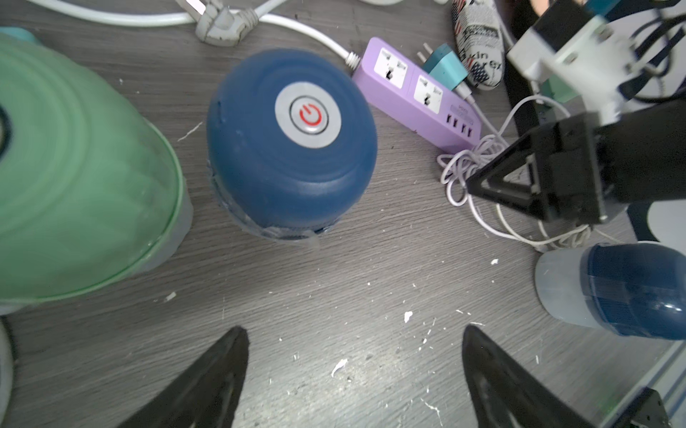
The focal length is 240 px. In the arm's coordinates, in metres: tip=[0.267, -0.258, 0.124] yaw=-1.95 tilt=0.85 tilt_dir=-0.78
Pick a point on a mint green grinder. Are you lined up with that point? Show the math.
Mint green grinder: at (96, 208)
Where the gripper would land, going straight down: (295, 313)
Offset right in the image ≈ -0.090 m
Offset up in the image ≈ 0.044 m
Image right, in the arm's axes = (cos(yaw), sin(yaw)) = (cos(-1.95), sin(-1.95)) = (-0.370, -0.929)
Image up, in the arm's axes = (-sin(yaw), cos(yaw)) = (0.929, -0.370)
Move = offset right · image right + offset up · image up = -0.090 · (-0.370, -0.929) + 0.044 · (0.929, -0.370) = (0.074, 0.067) m
Goal = tip + move = (0.267, -0.258) + (0.074, 0.067) = (0.341, -0.191) m
Length of the move = √(0.074² + 0.067²) = 0.100 m
Lined up (within 0.02 m)? 0.100 ≥ 0.02, so no
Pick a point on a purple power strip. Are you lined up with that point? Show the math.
Purple power strip: at (398, 88)
Where the gripper would land, going straight down: (295, 313)
Offset right in the image ≈ 0.085 m
Offset up in the image ≈ 0.198 m
Image right, in the arm's axes = (cos(yaw), sin(yaw)) = (cos(-1.95), sin(-1.95)) = (-0.370, -0.929)
Image up, in the arm's axes = (-sin(yaw), cos(yaw)) = (0.929, -0.370)
Move = offset right · image right + offset up · image up = 0.085 · (-0.370, -0.929) + 0.198 · (0.929, -0.370) = (0.152, -0.152) m
Goal = tip + move = (0.267, -0.258) + (0.152, -0.152) = (0.419, -0.410) m
Length of the move = √(0.152² + (-0.152)²) = 0.215 m
Lined up (within 0.02 m)? 0.215 ≥ 0.02, so no
